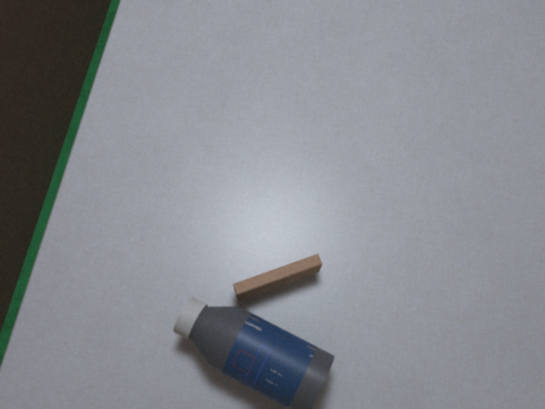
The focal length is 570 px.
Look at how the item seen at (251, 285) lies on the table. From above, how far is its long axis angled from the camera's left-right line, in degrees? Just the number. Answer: 20
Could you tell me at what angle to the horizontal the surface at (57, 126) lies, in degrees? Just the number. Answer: 90
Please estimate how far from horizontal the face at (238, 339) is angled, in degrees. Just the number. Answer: 2
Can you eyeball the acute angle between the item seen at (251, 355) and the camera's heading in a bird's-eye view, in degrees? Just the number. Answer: 66
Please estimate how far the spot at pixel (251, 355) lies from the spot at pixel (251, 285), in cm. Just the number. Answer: 6
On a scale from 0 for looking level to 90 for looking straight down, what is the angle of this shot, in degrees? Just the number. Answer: 70
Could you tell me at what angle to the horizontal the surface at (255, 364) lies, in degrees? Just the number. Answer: 22
